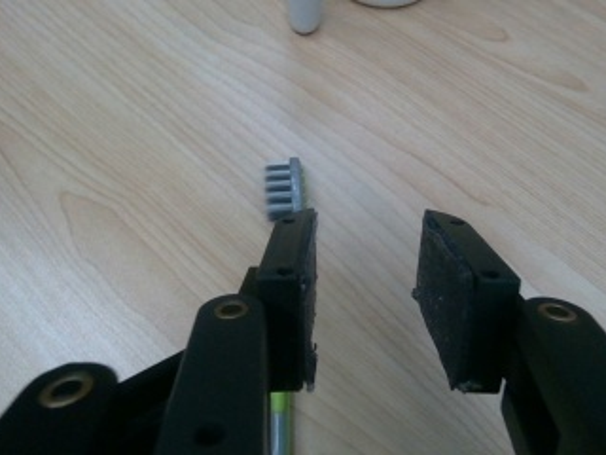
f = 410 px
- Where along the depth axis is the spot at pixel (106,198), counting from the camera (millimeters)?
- ~191 mm.
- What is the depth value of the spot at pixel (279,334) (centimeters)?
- ~7.6 cm.
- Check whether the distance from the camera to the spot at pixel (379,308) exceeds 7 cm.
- Yes.
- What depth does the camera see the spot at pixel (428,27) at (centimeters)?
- ~22.6 cm.
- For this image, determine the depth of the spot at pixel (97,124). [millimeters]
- ~205 mm.
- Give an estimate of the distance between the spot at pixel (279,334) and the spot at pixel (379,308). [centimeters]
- ~10.5 cm.
